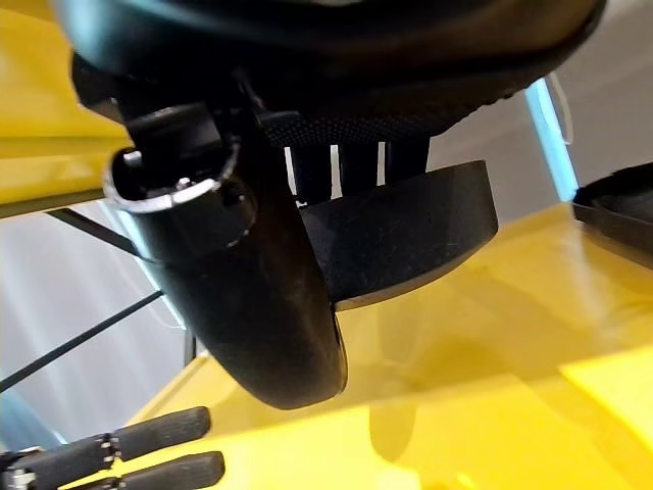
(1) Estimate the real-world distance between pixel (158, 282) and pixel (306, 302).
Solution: 33 mm
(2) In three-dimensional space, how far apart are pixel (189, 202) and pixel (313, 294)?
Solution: 37 mm
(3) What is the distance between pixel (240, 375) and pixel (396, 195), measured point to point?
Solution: 70 mm
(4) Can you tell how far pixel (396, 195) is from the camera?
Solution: 99 mm
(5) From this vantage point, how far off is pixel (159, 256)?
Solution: 61 mm
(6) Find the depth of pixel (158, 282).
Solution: 67 mm
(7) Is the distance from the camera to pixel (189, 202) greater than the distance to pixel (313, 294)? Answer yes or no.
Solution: No
